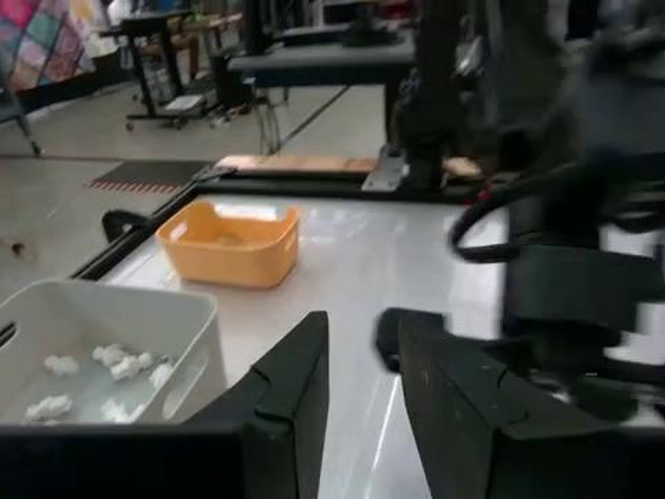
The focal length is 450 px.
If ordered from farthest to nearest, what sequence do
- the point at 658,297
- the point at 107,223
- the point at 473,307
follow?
the point at 107,223
the point at 473,307
the point at 658,297

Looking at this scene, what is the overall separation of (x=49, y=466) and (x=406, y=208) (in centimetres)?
60.3

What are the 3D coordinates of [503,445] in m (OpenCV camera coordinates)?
(0.022, 0.025, 0.057)

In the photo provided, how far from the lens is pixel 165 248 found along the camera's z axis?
0.495 meters

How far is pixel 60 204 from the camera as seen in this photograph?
2.922 meters

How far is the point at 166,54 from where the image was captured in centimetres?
424.7

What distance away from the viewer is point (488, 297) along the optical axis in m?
0.447

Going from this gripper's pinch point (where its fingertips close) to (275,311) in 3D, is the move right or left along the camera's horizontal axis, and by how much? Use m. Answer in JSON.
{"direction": "left", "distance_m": 0.067}

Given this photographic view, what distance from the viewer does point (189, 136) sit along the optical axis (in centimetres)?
386.0

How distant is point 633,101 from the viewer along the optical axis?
194 mm

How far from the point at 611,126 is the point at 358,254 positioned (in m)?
0.361

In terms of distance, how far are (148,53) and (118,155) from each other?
1457 millimetres

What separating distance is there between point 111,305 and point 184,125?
4.127 m

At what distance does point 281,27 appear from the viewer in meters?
1.094

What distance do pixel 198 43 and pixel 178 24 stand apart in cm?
59.6

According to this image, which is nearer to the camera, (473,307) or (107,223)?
(473,307)

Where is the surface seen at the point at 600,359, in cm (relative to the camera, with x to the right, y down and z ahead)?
(12.6, 5.2, 21.2)

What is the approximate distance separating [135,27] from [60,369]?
424.9 centimetres

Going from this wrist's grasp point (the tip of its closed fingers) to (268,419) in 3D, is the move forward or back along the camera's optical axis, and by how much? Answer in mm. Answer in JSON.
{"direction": "back", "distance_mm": 51}

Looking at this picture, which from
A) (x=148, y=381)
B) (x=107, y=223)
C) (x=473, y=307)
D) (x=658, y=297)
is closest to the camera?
(x=658, y=297)

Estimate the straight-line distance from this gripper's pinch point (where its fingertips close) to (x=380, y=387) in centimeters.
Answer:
27.3

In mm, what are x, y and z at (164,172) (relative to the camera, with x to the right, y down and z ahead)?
(-1219, -556, 3222)

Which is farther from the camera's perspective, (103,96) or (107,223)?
(103,96)

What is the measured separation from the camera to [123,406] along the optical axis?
0.359 metres

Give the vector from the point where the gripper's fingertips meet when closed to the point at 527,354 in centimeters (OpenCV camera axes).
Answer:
(8.7, 3.1, 11.1)

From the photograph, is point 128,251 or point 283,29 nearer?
point 128,251

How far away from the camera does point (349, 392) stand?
0.363 meters
